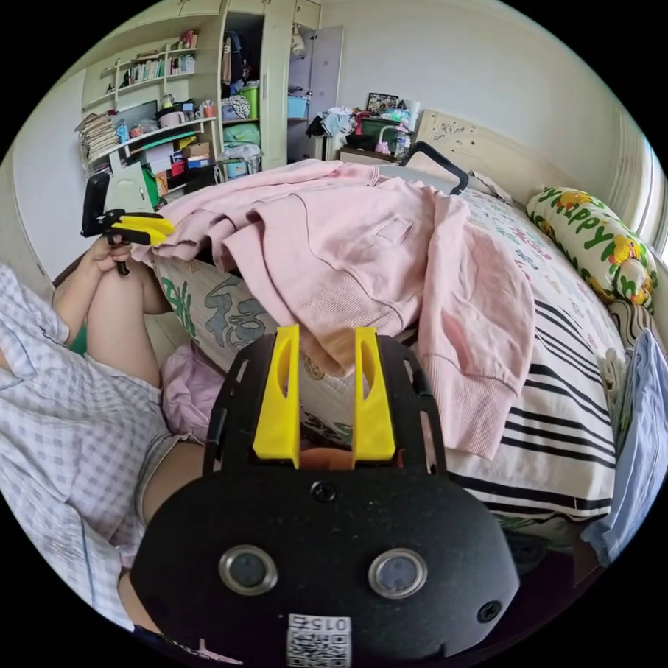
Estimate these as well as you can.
<question>What's the extra depth of the spot at pixel column 233, row 297 beyond the spot at pixel column 498, row 405? In cm, please.</question>
<answer>~9.7 cm</answer>
<question>Estimate how far from the lens the spot at pixel column 161, row 381 is. In cm, please.</question>
<answer>~45.7 cm</answer>
<question>Answer this for the image: the spot at pixel column 206, row 160 closer to the camera than the spot at pixel column 473, row 490?</question>
<answer>no</answer>
<question>camera to the spot at pixel column 485, row 342 longer than camera to the spot at pixel column 406, row 169?</question>
<answer>no</answer>
<question>Any idea how far the spot at pixel column 161, row 381 is from the spot at pixel column 406, row 169? In cm, please.</question>
<answer>~172.1 cm</answer>
<question>What is the true 3D distance from the spot at pixel column 485, row 342 to the spot at pixel column 206, row 160? In cm, please.</question>
<answer>~255.3 cm</answer>
